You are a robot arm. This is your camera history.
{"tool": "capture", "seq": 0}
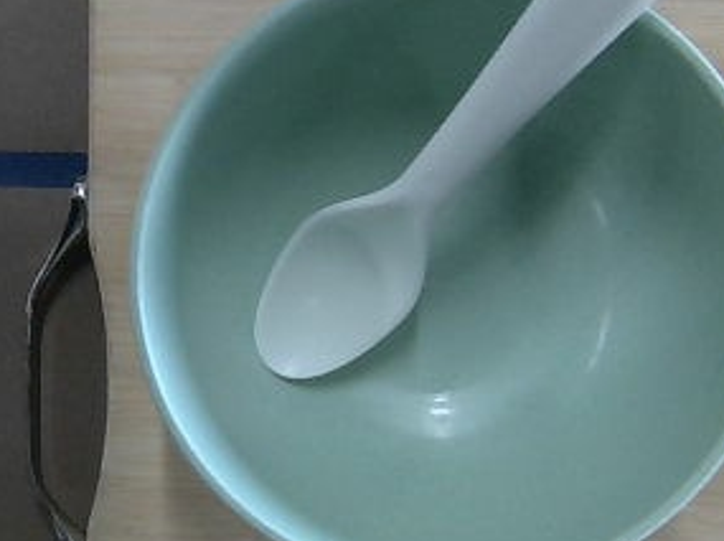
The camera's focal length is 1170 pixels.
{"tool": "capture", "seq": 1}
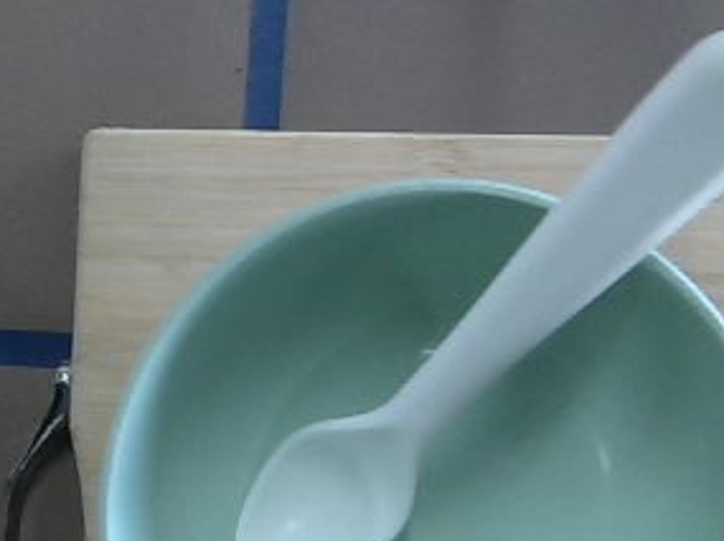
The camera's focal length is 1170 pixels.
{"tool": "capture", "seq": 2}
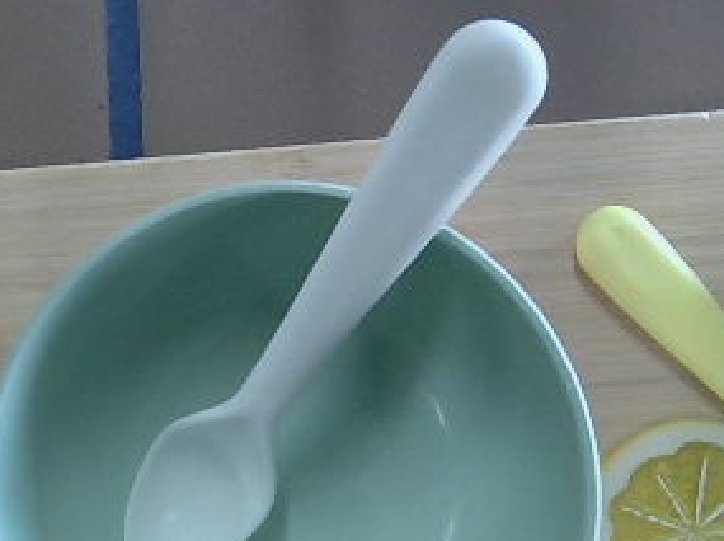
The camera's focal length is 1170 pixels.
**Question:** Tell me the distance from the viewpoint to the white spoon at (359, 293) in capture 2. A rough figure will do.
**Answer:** ~26cm

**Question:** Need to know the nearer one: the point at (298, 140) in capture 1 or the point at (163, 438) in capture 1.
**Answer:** The point at (163, 438) in capture 1

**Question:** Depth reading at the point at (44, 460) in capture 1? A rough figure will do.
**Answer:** ~32cm

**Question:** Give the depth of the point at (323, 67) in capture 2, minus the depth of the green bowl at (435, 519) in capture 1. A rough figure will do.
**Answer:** 7cm

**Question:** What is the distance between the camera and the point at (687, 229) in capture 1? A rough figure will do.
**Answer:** ~32cm

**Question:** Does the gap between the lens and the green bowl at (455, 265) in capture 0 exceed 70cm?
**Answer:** No

